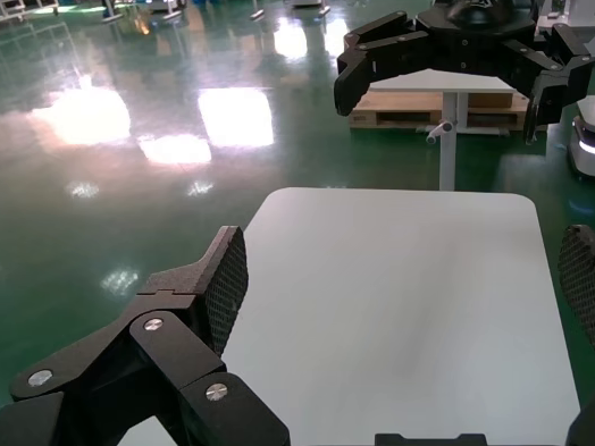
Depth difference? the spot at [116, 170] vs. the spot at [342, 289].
2.60 meters
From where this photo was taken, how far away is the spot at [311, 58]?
5.06 meters
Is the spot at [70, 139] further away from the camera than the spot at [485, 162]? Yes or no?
Yes
